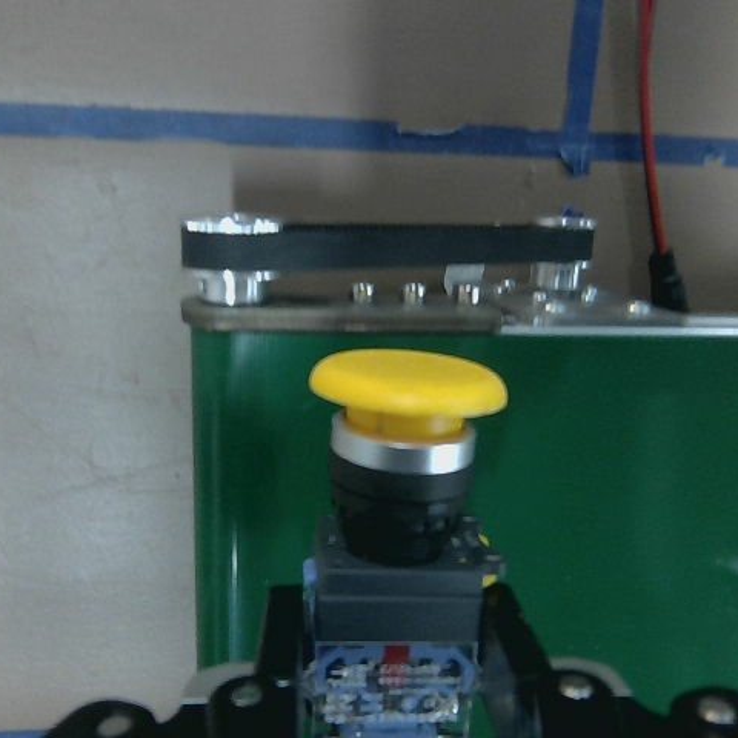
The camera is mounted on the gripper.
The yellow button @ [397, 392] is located 5.7 centimetres from the end effector's fingertips.
